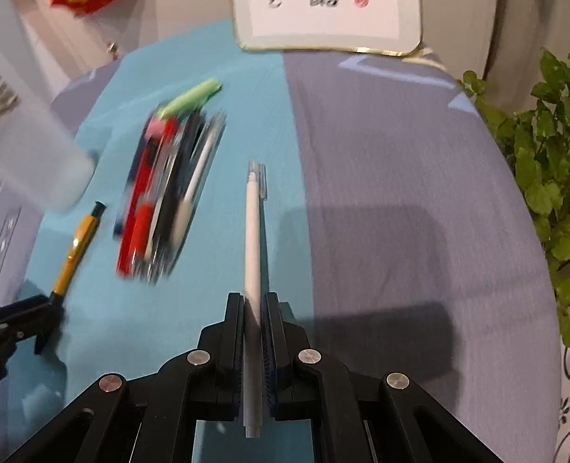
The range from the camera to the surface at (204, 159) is 19.3 cm.
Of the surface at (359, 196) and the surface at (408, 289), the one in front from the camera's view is the surface at (408, 289).
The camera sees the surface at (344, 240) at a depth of 15.2 cm.
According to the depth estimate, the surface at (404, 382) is 6.8 cm from the camera.
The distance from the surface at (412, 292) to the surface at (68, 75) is 83.4 cm.
